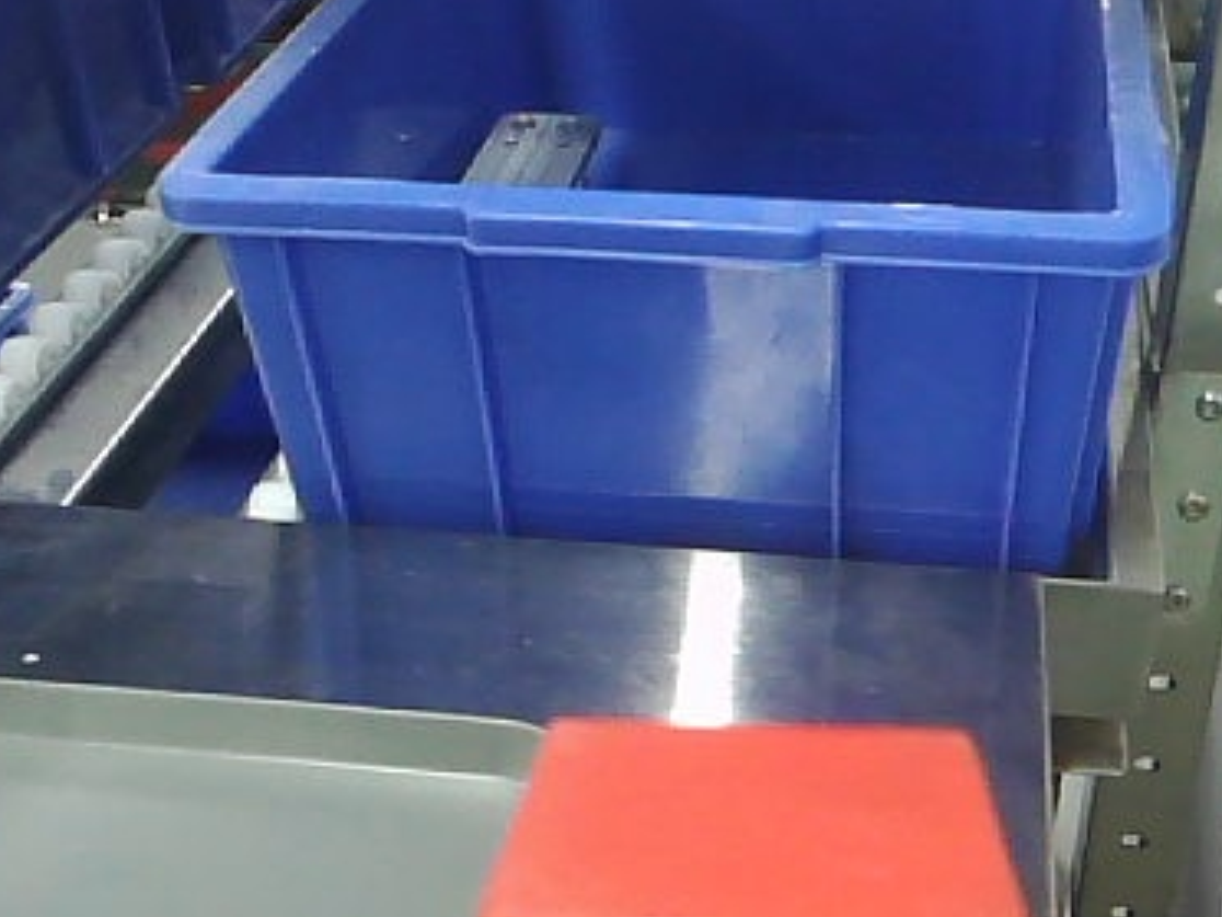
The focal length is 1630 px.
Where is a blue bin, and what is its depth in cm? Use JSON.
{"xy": [819, 310], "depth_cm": 55.6}
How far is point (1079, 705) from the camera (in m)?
0.642
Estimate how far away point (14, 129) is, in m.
0.833
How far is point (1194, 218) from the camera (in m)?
0.667
